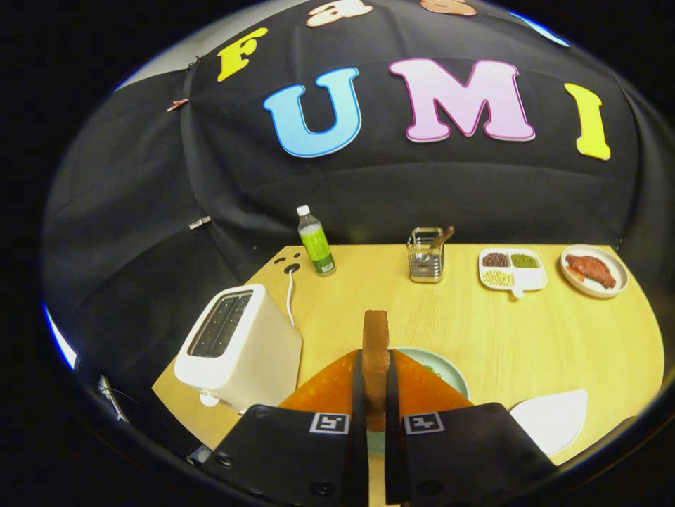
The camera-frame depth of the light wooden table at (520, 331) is 10.7 inches.
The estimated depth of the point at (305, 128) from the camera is 23.2 inches.
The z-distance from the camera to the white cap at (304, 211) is 21.9 inches.
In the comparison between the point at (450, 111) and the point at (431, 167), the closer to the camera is the point at (450, 111).
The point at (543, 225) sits 17.8 inches from the camera.
